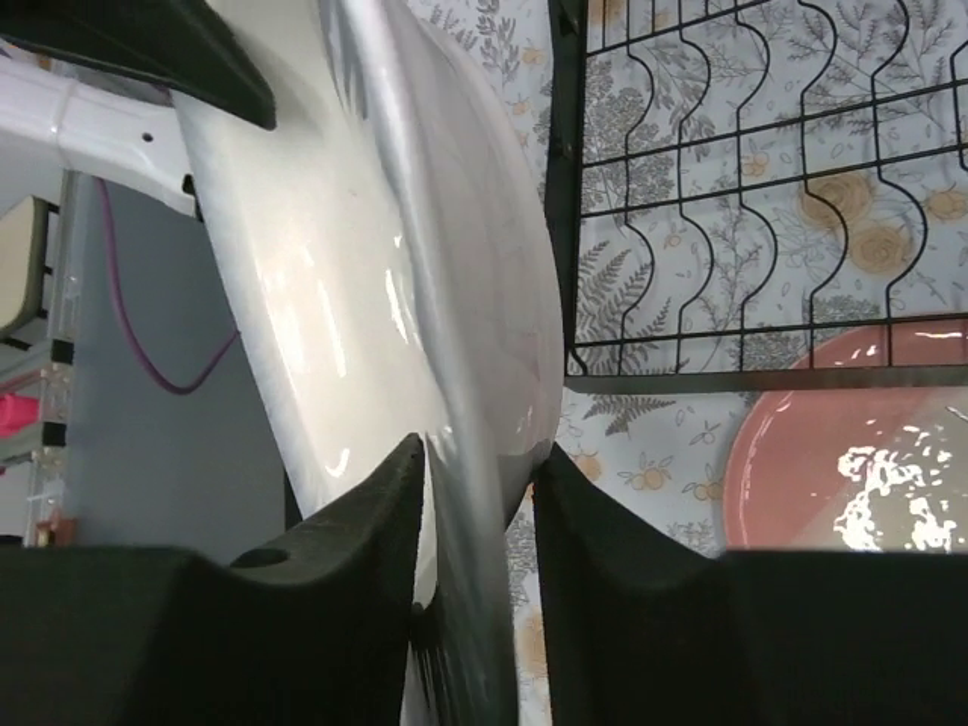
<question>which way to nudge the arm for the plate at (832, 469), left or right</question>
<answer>right</answer>
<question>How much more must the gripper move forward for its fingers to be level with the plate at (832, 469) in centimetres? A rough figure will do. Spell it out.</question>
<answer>eight centimetres</answer>
